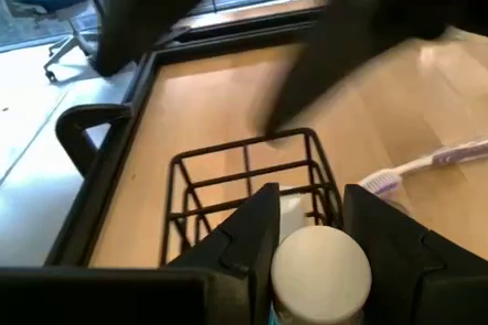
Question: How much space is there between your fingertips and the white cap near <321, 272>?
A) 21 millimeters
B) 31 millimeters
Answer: B

